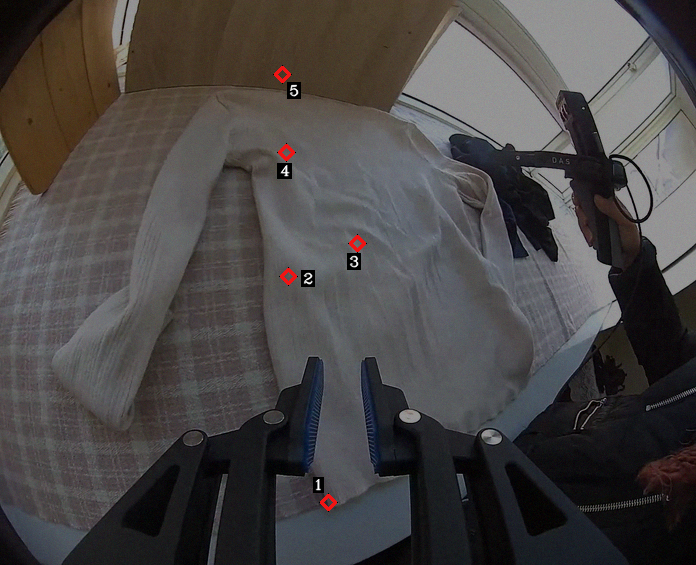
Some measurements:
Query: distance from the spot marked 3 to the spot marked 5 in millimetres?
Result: 352 mm
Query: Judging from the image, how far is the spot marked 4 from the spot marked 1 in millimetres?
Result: 335 mm
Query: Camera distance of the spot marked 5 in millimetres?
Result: 329 mm
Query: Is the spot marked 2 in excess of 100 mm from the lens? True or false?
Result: True
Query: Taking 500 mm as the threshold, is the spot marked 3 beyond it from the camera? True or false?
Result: False
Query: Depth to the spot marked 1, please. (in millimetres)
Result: 148 mm
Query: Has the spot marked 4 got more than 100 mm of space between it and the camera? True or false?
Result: True
